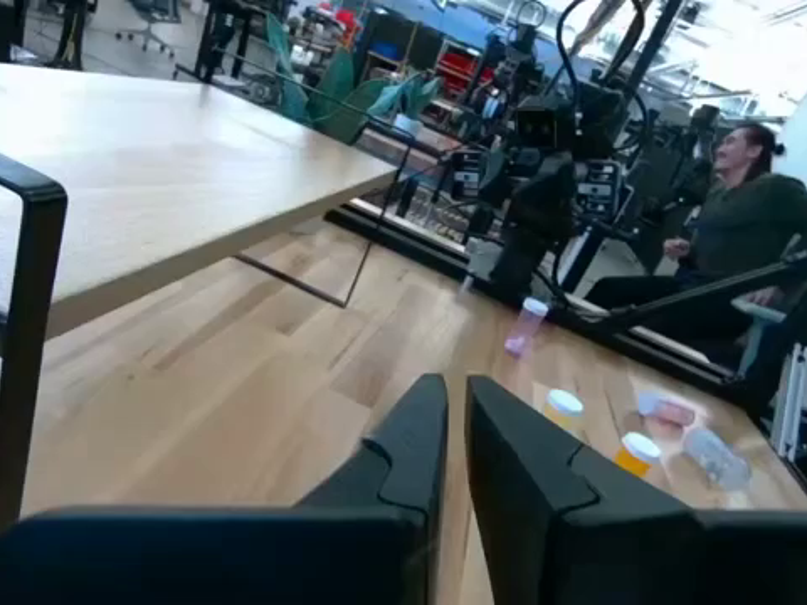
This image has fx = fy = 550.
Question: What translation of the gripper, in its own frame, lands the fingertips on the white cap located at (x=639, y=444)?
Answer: Right by 153mm / down by 172mm / forward by 240mm

